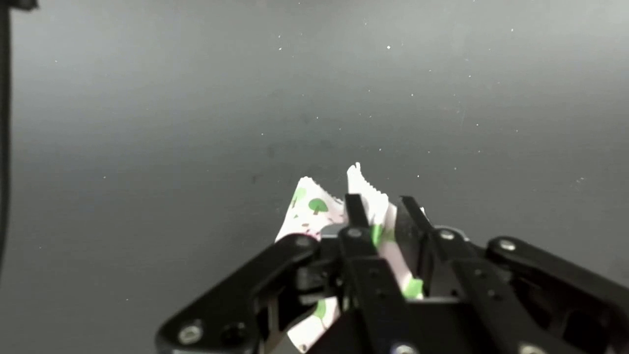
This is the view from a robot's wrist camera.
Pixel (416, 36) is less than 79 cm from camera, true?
yes
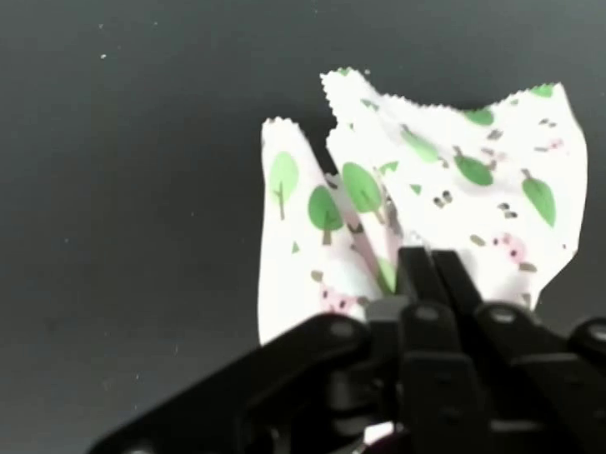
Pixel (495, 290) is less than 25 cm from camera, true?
yes
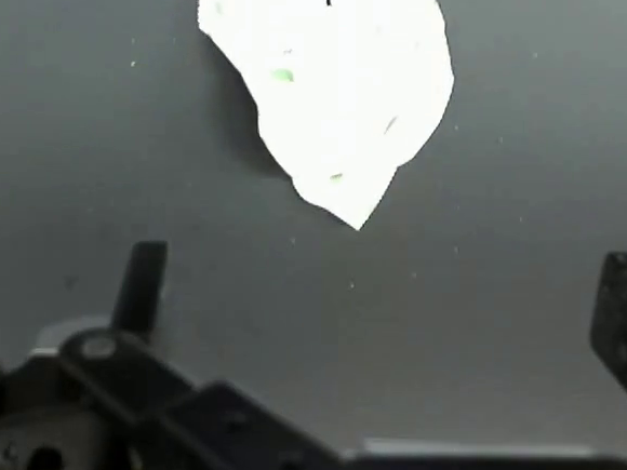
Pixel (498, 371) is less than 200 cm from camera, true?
yes
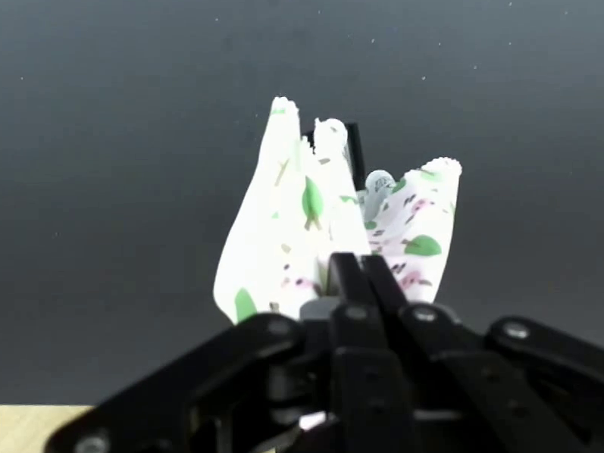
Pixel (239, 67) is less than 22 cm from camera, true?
no
